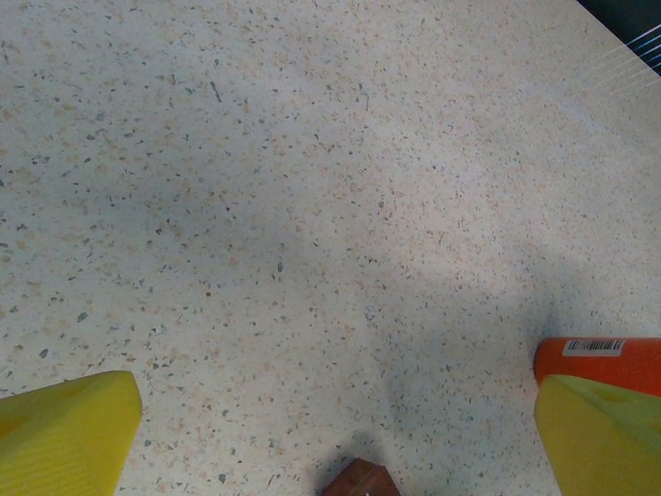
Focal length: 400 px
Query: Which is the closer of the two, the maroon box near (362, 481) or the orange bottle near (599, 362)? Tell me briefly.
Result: Pretty sure it's the maroon box.
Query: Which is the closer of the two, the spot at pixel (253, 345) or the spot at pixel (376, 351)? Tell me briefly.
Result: Pretty sure it's the spot at pixel (253, 345).
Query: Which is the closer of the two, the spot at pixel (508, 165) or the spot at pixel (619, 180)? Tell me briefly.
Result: Pretty sure it's the spot at pixel (508, 165).
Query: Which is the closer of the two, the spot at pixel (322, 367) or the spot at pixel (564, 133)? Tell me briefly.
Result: Pretty sure it's the spot at pixel (322, 367).
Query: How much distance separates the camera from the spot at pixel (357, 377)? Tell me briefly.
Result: Roughly 23.3 cm from the viewpoint.
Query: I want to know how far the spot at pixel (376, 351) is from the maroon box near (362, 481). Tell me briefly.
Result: About 7.0 cm apart.
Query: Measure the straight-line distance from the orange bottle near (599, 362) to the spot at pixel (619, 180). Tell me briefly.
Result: Somewhere around 27.5 cm.
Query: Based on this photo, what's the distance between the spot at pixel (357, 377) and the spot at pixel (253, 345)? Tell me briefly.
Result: The distance is about 6.7 cm.
